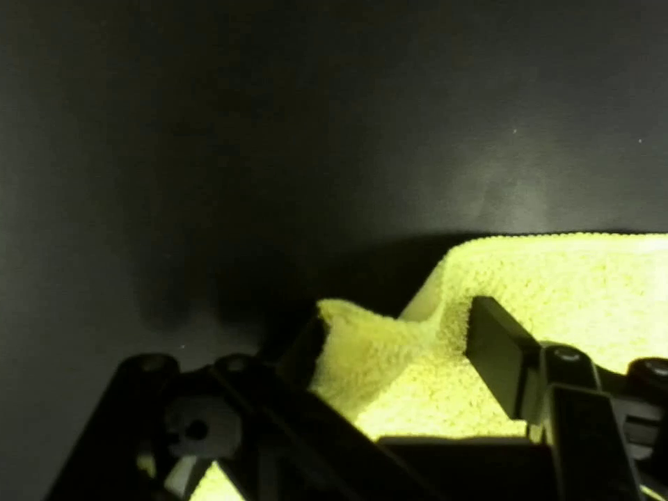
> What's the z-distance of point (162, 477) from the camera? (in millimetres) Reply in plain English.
The scene depth at point (162, 477) is 83 millimetres.
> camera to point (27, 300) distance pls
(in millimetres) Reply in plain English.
The z-distance from the camera to point (27, 300) is 140 millimetres.
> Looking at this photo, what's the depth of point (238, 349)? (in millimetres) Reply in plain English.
The range from the camera to point (238, 349) is 159 millimetres.
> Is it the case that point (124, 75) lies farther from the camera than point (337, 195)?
no
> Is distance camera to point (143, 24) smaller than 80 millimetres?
no
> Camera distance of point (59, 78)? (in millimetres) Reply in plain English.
The range from the camera to point (59, 78) is 129 millimetres.
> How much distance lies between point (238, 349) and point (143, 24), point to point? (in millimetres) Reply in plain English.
Measured in 3D, the distance from point (238, 349) to point (143, 24) is 97 millimetres.
